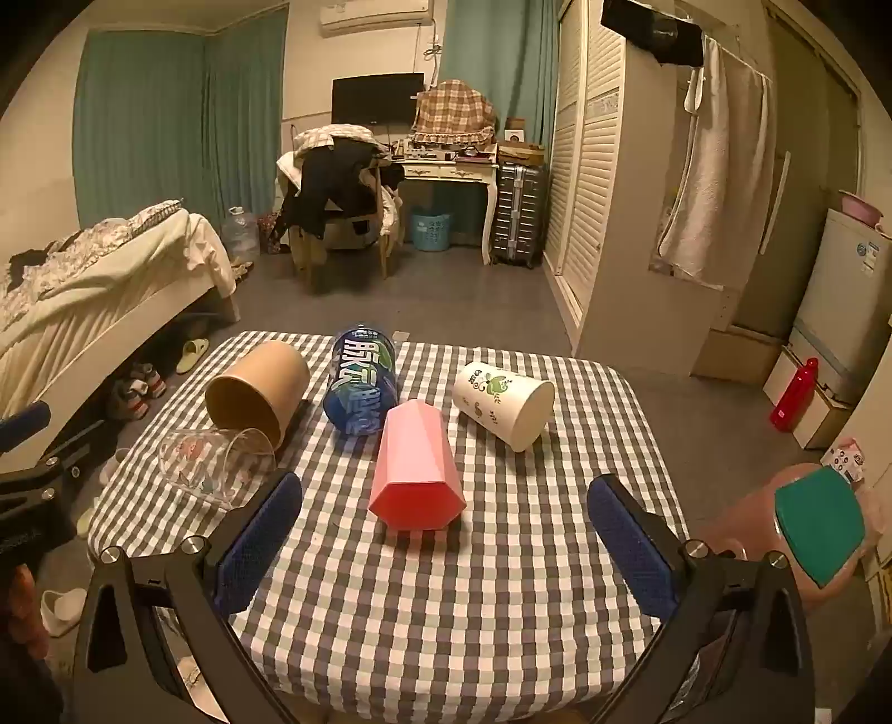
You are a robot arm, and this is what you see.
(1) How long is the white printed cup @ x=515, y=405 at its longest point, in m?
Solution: approx. 0.10 meters
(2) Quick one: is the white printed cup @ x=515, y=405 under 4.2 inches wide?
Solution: yes
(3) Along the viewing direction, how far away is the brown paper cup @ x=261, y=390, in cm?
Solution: approx. 26 centimeters
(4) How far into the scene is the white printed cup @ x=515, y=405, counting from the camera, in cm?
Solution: approx. 28 centimeters
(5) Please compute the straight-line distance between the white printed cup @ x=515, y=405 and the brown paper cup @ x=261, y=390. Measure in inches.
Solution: approx. 8 inches
